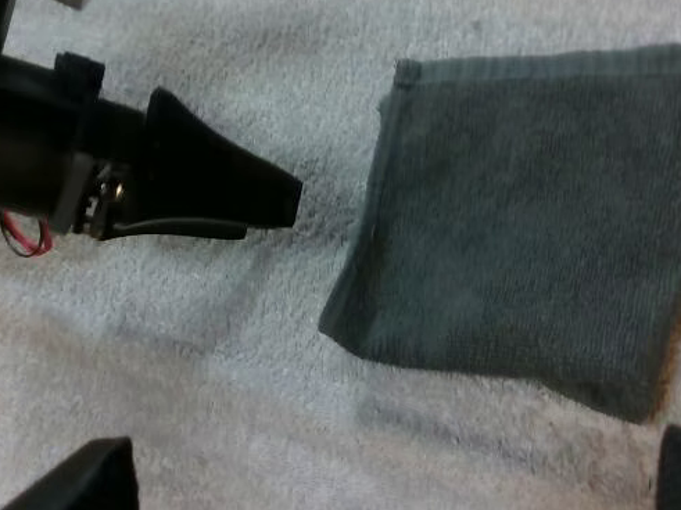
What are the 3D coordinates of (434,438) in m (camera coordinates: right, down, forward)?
(0.040, 0.079, 0.360)

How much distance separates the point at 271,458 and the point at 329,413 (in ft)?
0.113

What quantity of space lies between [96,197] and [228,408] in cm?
12.8

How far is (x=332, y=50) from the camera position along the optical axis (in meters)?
0.445

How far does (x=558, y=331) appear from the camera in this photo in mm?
348

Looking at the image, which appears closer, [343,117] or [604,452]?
[604,452]

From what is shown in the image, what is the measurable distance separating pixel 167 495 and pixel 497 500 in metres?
0.159

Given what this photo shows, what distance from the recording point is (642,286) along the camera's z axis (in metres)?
0.344

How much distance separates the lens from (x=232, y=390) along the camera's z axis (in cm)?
40.7

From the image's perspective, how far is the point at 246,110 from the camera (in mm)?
455

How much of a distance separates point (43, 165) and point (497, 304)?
0.191 meters

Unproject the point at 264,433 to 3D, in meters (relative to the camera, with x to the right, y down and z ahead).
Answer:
(-0.036, 0.083, 0.394)

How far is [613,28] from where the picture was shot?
0.386 metres

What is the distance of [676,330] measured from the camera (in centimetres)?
33.6

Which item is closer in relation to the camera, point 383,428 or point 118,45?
point 383,428

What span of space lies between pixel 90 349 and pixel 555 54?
0.278 meters

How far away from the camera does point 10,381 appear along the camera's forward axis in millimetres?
467

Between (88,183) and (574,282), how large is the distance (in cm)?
20.0

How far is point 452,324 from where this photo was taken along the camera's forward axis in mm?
366

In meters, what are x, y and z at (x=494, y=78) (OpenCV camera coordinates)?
(0.073, -0.084, 0.401)
